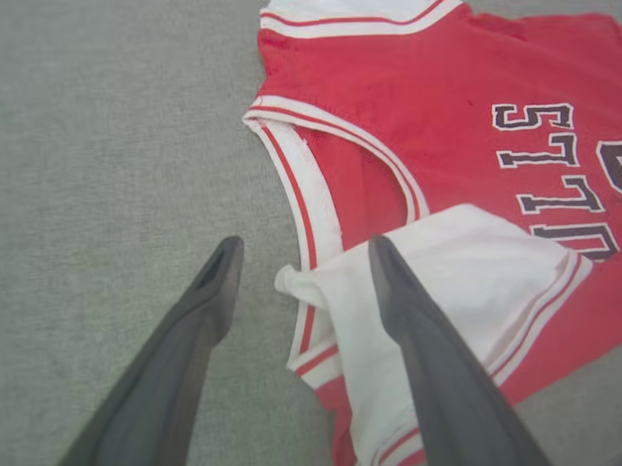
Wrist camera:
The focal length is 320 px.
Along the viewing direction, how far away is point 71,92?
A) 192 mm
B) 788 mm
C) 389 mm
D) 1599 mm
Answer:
A
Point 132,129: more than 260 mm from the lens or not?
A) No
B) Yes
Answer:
A
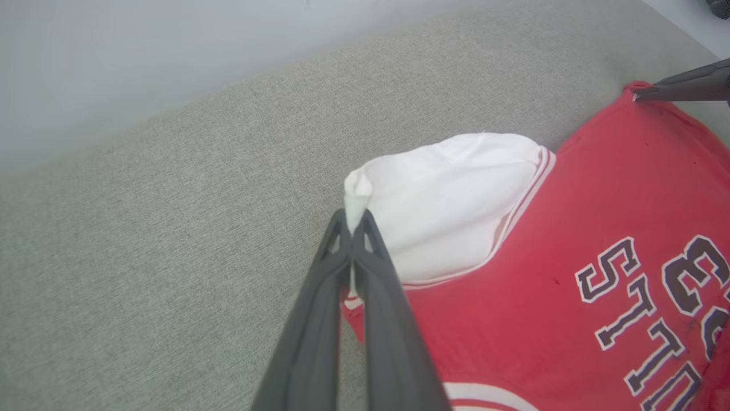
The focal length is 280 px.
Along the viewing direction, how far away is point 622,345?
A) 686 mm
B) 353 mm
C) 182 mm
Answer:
C
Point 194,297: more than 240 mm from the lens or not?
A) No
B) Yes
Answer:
A
